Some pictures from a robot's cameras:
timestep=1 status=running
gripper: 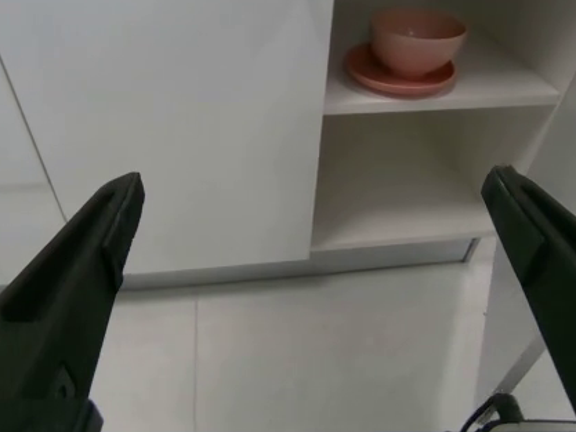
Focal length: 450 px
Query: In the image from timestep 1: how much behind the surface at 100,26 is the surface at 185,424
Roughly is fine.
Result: 19 centimeters.
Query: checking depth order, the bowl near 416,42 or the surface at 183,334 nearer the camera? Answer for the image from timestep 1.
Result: The bowl near 416,42.
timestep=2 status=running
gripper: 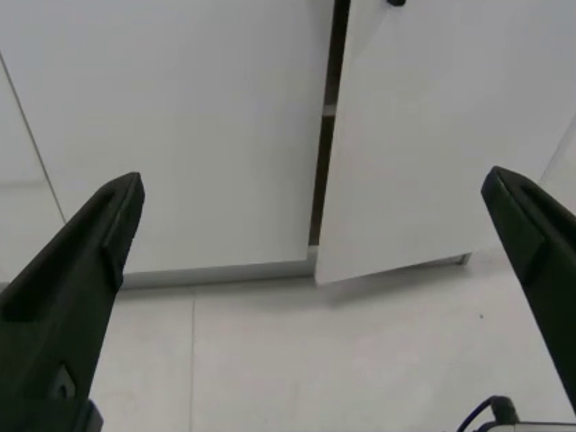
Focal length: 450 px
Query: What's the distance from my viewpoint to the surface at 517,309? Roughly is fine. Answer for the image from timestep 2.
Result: 88 centimeters.
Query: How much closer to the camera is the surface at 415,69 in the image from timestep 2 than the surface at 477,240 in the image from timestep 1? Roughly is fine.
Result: 34 centimeters.
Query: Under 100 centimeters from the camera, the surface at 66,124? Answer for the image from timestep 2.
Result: Yes.
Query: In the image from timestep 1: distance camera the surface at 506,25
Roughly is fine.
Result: 80 centimeters.
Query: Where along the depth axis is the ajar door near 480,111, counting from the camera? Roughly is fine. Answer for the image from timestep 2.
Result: 65 centimeters.
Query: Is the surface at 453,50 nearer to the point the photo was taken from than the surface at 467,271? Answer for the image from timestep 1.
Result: Yes.
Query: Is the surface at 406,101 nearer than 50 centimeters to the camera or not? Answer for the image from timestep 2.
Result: No.
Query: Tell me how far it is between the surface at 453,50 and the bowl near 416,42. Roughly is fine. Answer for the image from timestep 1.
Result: 7 centimeters.
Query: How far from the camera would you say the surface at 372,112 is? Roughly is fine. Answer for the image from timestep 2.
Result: 63 centimeters.
